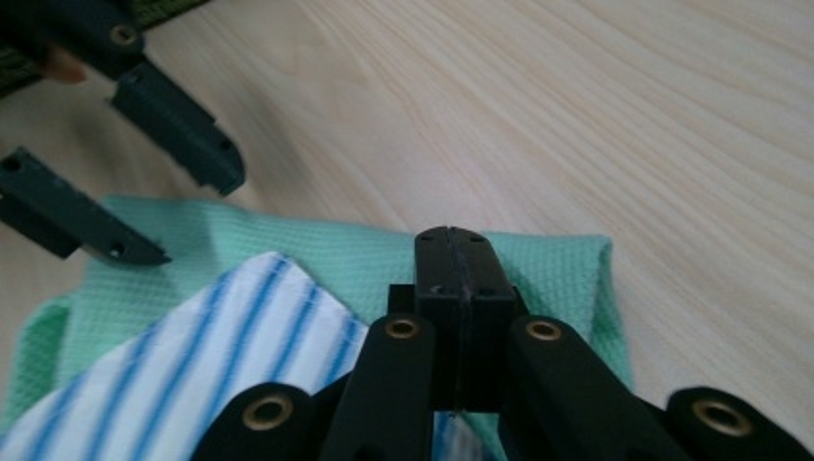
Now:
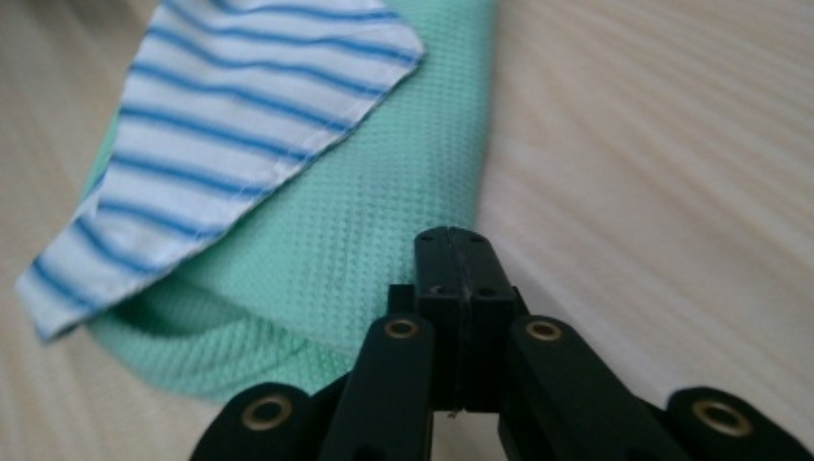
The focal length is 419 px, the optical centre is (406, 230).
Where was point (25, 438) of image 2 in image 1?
out of view
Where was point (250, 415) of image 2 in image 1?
on the gripper
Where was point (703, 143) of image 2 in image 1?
out of view
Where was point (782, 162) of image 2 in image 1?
out of view
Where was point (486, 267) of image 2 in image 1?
on the gripper
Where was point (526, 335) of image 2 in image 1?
on the gripper
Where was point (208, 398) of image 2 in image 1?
out of view
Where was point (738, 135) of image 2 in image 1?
out of view
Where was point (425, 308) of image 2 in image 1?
on the gripper
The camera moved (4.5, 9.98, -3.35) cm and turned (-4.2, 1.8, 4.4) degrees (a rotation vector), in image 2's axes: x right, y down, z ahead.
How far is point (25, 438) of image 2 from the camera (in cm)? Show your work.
Match in image 1: out of view, so can't triangulate
Estimated depth ~ 11.8 cm
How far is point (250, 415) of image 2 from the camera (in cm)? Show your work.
Match in image 1: it moves with the camera, so can't triangulate
Estimated depth ~ 5.6 cm
